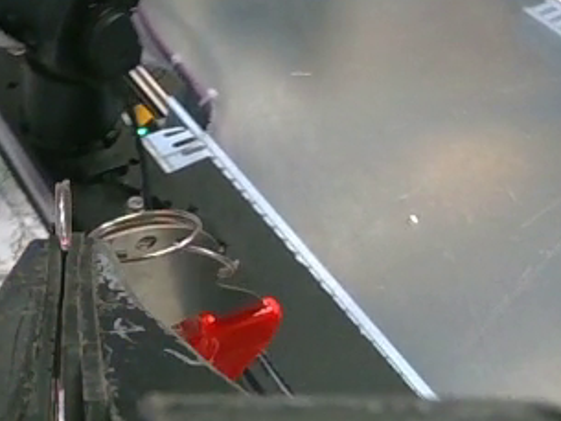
What is the distance between the camera and the spot at pixel (440, 2)? Answer in cm. No need to be exact.
Answer:
around 71 cm
Does the spot at pixel (2, 383) sit beyond the 20 cm mark from the camera? (Y/N)
Answer:
N
Which is more close to camera, the spot at pixel (142, 162) or the spot at pixel (357, 116)?
Answer:
the spot at pixel (142, 162)
